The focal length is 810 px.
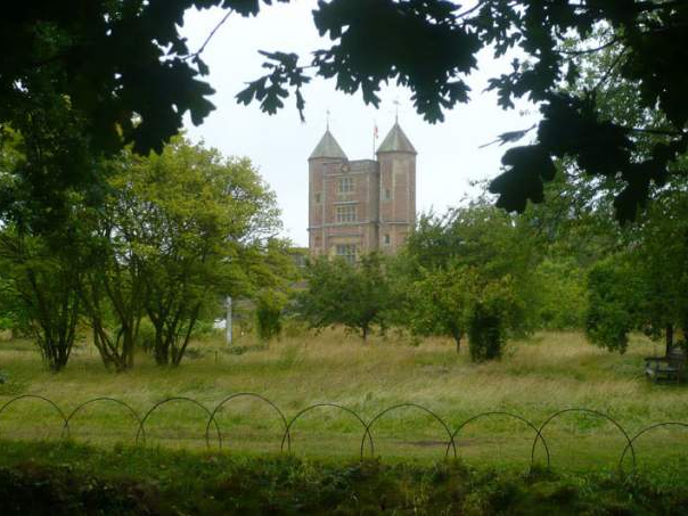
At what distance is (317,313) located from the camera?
3320 cm

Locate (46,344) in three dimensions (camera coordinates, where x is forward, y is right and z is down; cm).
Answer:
(2347, -864, 251)

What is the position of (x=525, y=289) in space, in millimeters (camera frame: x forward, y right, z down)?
(24823, 5510, 968)

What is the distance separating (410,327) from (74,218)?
19.7 m

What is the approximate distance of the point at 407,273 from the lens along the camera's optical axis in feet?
105

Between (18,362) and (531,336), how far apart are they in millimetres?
18972

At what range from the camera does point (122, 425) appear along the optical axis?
12580 millimetres

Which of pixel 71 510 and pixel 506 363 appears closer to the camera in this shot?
pixel 71 510

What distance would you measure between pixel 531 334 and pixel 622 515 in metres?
23.1

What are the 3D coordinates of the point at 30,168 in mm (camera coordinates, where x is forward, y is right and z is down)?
(8395, -3255, -934)

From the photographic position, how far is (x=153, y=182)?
2277 cm

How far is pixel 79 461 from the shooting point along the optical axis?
29.5 ft

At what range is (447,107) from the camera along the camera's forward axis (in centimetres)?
476

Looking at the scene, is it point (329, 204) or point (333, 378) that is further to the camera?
point (329, 204)

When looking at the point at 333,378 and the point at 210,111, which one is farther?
the point at 333,378

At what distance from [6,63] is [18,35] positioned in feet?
0.56

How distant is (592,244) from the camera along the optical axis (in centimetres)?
1768

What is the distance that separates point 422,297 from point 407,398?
430 inches

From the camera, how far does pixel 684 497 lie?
7.57m

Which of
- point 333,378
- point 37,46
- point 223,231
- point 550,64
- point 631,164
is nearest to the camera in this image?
point 631,164

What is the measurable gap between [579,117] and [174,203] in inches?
752

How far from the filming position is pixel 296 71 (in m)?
5.07

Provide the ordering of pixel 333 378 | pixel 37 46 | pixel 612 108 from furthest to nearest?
pixel 333 378 → pixel 612 108 → pixel 37 46
